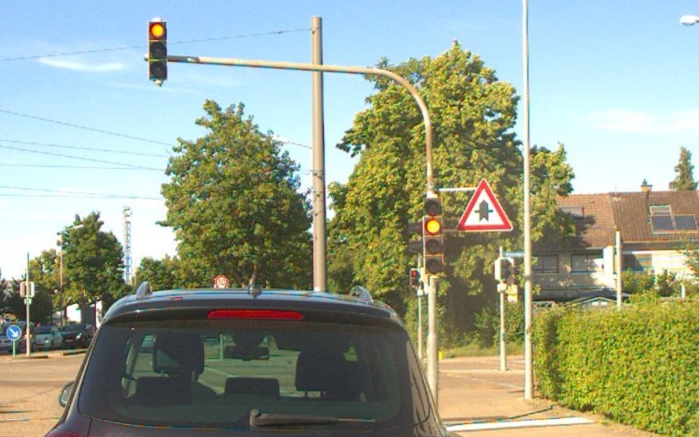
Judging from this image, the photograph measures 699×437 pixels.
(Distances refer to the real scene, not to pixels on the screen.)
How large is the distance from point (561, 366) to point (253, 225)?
48445mm

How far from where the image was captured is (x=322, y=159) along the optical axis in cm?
5204

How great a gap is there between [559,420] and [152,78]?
767 cm

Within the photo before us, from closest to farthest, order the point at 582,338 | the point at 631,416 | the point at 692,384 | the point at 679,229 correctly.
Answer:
the point at 692,384
the point at 631,416
the point at 582,338
the point at 679,229

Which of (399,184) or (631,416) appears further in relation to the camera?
(399,184)

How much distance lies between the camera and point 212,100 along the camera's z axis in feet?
224

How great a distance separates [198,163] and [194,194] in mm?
1566

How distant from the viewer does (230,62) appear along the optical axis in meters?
19.8

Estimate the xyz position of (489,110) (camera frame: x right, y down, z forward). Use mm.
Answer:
(5235, -3844, 50461)

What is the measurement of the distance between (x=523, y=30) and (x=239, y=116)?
4608 cm

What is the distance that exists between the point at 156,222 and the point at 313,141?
1979 cm

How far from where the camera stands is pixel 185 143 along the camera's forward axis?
6892 centimetres

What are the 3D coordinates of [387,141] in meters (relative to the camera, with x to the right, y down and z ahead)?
(1.44, -2.78, 50.74)

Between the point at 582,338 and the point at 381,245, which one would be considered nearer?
the point at 582,338

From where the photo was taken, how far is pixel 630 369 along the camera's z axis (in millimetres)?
17984

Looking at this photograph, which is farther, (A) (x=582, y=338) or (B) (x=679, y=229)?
(B) (x=679, y=229)

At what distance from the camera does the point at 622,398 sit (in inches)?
733

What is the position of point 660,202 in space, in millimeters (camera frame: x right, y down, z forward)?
(17679, -800, 76893)

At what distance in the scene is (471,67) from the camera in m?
52.5

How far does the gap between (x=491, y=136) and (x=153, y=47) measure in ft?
104

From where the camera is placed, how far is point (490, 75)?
52.5 meters

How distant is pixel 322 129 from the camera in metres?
52.1

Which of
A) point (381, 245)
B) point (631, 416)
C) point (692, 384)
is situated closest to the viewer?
point (692, 384)
